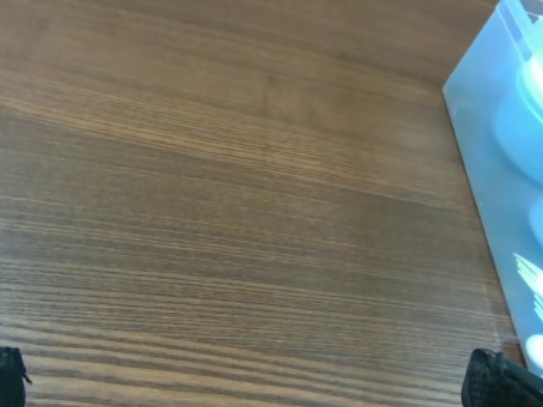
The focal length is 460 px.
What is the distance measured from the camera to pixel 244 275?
24.5 cm

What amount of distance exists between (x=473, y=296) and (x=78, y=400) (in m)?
0.23

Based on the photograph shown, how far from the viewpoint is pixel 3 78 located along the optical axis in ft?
0.88

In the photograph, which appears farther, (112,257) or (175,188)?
(175,188)

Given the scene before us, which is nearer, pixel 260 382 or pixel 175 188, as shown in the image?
pixel 260 382

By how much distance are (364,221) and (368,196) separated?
24mm

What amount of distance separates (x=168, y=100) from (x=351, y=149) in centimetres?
13.5

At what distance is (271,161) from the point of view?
0.996 ft

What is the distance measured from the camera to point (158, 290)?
0.22 m

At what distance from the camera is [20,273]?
0.20 metres

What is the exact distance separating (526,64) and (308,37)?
0.18 metres

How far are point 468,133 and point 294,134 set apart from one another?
149 millimetres

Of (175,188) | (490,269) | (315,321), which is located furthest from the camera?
(490,269)

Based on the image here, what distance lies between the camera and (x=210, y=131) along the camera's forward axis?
0.30 m

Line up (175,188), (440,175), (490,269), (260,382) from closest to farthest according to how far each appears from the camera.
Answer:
1. (260,382)
2. (175,188)
3. (490,269)
4. (440,175)

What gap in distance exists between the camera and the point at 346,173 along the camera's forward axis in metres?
0.32

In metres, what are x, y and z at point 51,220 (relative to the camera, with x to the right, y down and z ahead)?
(-0.111, 0.009, 0.225)

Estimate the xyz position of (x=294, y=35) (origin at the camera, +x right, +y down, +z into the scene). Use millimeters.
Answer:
(19, -148, 408)

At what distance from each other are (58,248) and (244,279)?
0.10m

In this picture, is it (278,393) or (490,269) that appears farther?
(490,269)

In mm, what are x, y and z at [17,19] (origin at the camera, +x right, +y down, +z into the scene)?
(-174, -127, 304)

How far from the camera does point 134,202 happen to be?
248 millimetres

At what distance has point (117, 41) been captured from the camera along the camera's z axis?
0.32 metres
